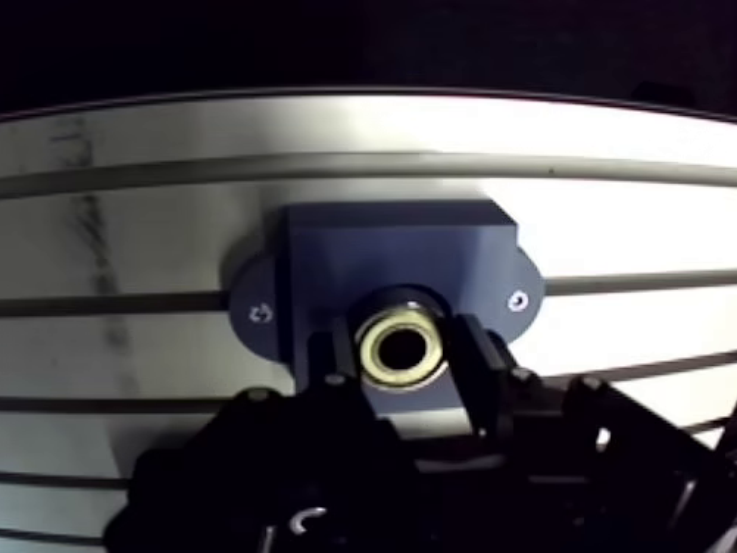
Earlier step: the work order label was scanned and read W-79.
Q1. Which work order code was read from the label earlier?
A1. W-79

Q2. how far away is point <475, 109> from the blue housing at pixel <397, 250>
[cm]
A2. 5.7

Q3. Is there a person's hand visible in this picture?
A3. No, none visible.

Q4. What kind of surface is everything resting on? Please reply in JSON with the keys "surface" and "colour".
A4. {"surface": "flat surface with parallel grooves", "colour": "pale grey"}

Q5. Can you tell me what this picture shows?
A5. A dark gripper is positioned around a gold-coloured ring at a blue block-shaped part that sits on a pale, grooved surface.

